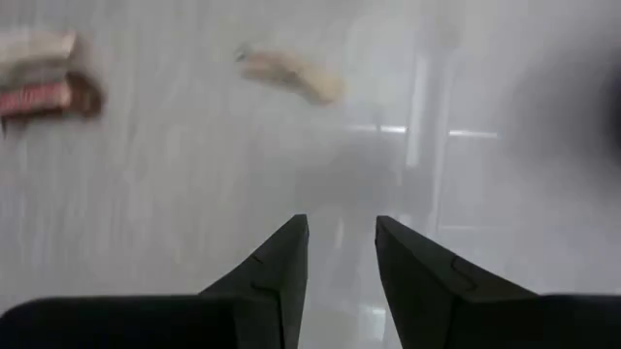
**Question:** I'm curious how long the cream twist is. Round it.
**Answer:** 3 inches

**Question:** Is the cream twist's width under 2 inches? True or false?
**Answer:** True

**Question:** Depth of the maroon bar from the viewer? Round it.
**Answer:** 9 inches

